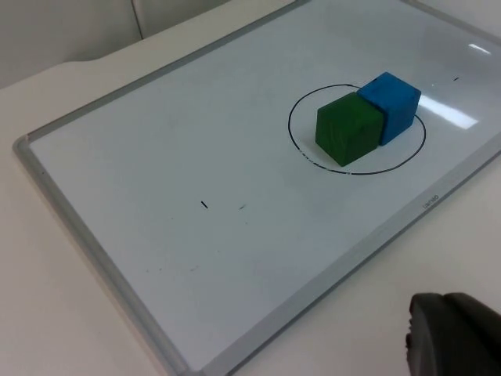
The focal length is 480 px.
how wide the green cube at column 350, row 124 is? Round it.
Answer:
0.07 metres.
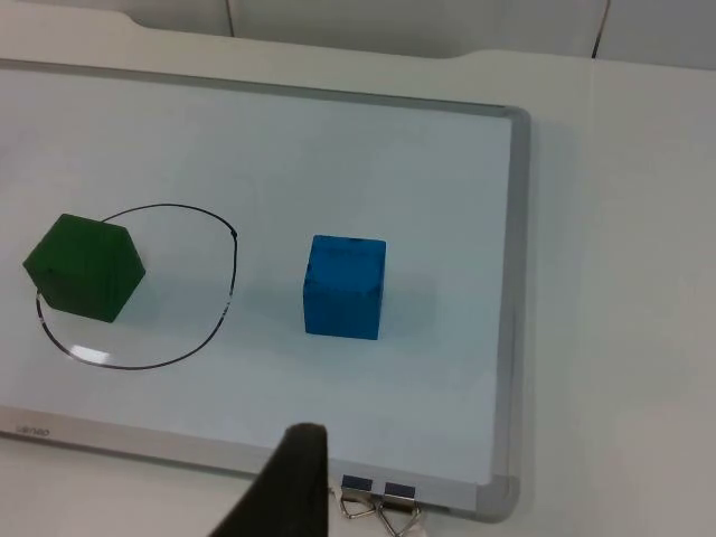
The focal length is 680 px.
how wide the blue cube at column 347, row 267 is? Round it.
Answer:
0.05 metres.
